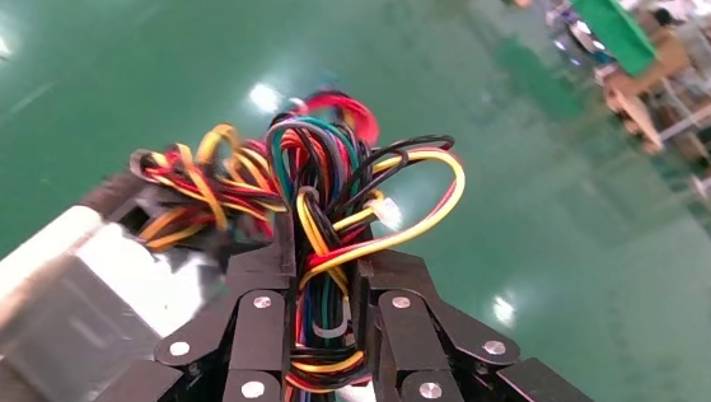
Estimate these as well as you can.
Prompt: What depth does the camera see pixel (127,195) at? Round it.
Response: approx. 31 cm

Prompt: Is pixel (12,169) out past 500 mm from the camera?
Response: yes

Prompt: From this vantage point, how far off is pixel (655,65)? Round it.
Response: approx. 324 cm

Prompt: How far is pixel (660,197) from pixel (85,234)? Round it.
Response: approx. 361 cm

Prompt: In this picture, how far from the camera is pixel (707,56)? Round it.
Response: approx. 341 cm

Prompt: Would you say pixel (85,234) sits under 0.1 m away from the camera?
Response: no

